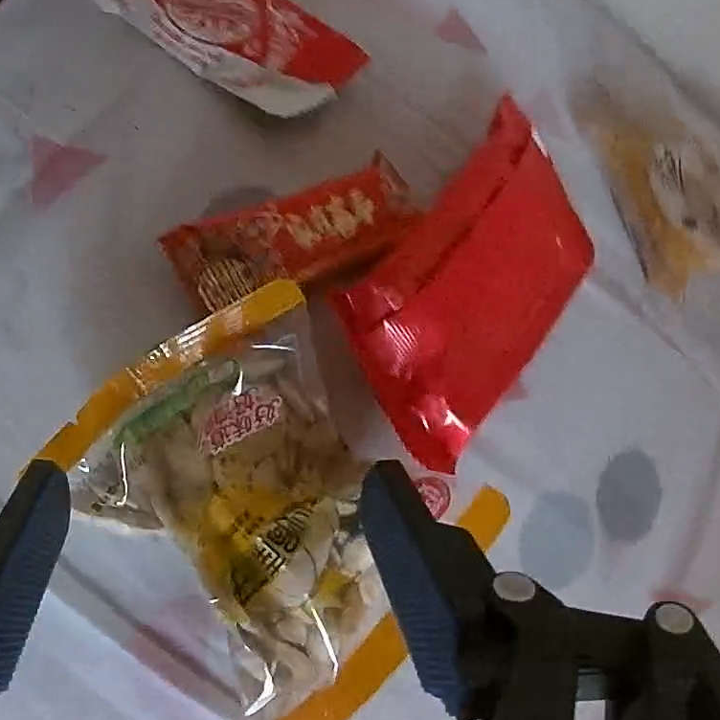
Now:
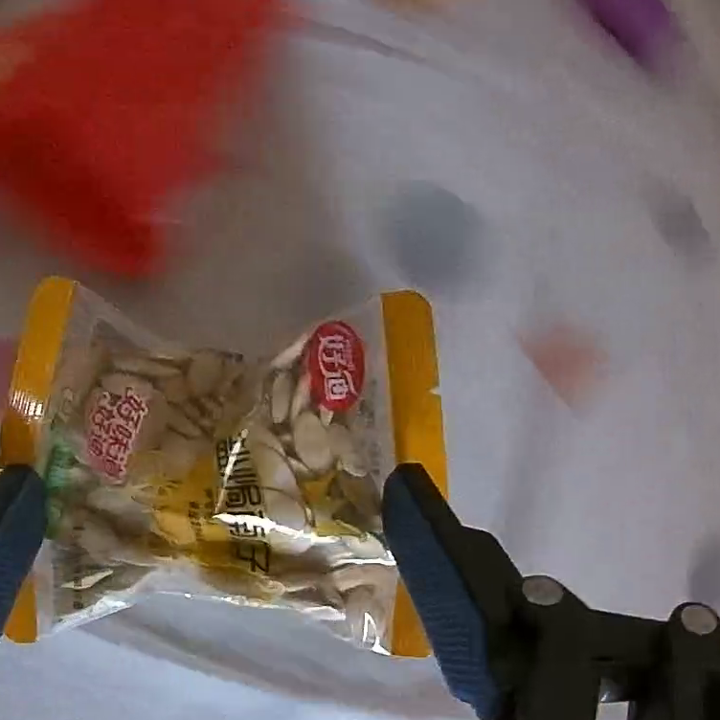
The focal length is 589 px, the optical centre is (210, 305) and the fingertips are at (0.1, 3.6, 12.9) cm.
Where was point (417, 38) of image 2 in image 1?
[666, 313]
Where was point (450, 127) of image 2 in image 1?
[666, 402]
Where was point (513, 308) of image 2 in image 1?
[661, 567]
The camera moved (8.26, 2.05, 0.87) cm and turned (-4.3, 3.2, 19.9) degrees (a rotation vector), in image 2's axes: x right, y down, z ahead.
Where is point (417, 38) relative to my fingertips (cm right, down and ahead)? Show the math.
Same point in image 1: (666, 313)
Lens distortion: too large to triangulate
Depth by eye ~ 17.1 cm
Right of the camera ~ 6.8 cm
Down from the camera ~ -8.8 cm
Offset = (right, down, depth) - fingertips = (6.8, -8.8, 17.1) - (0.1, 3.6, 12.9) = (6.7, -12.4, 4.2) cm
If I closed now, would that point be between the fingertips? no
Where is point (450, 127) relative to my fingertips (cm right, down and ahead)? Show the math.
Same point in image 1: (666, 402)
Lens distortion: too large to triangulate
Depth by eye ~ 16.1 cm
Right of the camera ~ 7.2 cm
Down from the camera ~ -5.3 cm
Offset = (right, down, depth) - fingertips = (7.2, -5.3, 16.1) - (0.1, 3.6, 12.9) = (7.1, -8.9, 3.2) cm
If I closed now, would that point be between the fingertips? no
